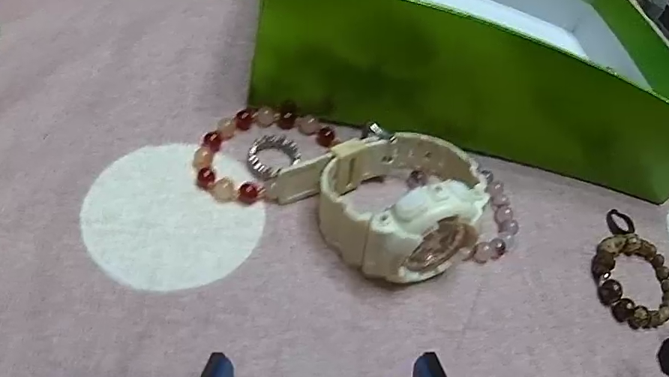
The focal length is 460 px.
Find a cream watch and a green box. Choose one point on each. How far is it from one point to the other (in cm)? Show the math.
Cream watch: at (410, 241), depth ~ 14.7 cm
Green box: at (406, 10), depth ~ 15.7 cm
Offset in the image plane ~ 8.7 cm
Depth offset = 15.7 - 14.7 = 1.0 cm
Distance = sqrt(offset in the image plane**2 + depth offset**2) = sqrt(8.7**2 + 1.0**2) = 8.8 cm
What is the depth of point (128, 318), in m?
0.144
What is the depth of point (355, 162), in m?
0.180
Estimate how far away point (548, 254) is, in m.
0.201
